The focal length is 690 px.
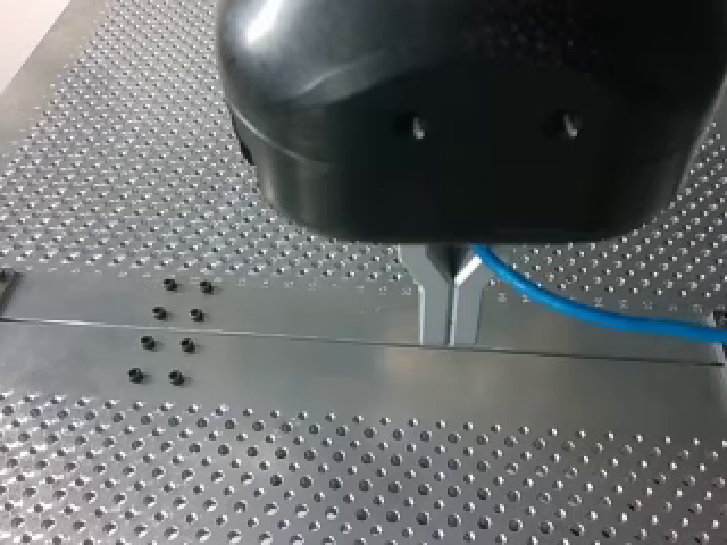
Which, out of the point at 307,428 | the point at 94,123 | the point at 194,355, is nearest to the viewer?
the point at 307,428

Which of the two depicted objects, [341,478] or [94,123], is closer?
[341,478]

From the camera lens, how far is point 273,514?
449mm

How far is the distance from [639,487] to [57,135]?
63.0 centimetres

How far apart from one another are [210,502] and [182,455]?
0.134 ft

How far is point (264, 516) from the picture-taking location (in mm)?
448

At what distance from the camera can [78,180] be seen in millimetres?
676

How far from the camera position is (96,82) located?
786 millimetres

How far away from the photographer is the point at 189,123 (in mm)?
735

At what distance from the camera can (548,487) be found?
17.96 inches

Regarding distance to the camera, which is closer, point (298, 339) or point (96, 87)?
point (298, 339)

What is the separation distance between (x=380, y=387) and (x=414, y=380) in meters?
0.03

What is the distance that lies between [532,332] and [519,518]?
156 millimetres

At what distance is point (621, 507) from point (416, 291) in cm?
22.8

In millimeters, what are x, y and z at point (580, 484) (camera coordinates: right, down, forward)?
(147, 144, 457)

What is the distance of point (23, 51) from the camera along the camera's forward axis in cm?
83.4

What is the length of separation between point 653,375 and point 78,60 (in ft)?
2.30

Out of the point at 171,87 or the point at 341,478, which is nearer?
the point at 341,478

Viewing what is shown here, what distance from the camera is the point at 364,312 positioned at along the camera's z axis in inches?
22.11

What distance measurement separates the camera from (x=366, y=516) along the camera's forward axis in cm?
45.0

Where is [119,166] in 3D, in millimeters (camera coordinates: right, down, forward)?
(-236, -102, 689)

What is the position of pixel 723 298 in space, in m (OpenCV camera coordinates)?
(0.301, 0.022, 0.564)

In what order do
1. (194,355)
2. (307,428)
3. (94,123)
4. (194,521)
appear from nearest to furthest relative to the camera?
1. (194,521)
2. (307,428)
3. (194,355)
4. (94,123)
